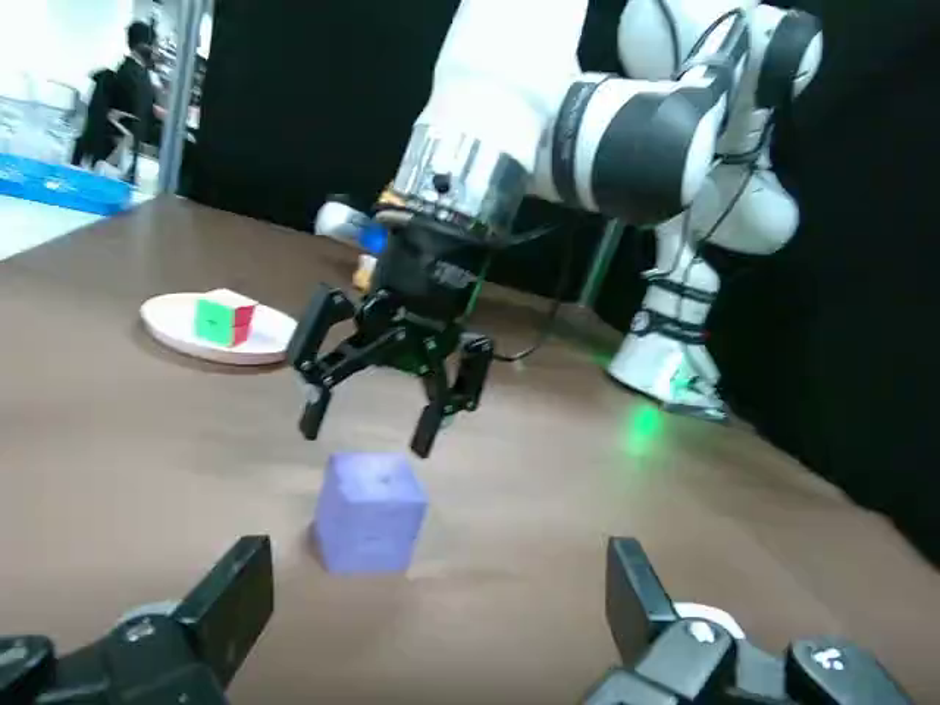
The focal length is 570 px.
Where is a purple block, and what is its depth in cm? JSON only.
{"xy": [373, 500], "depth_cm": 38.2}
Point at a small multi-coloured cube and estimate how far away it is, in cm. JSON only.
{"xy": [223, 312], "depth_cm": 64.8}
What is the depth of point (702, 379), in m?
1.031
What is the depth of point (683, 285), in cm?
97.1
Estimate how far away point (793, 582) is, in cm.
57.1
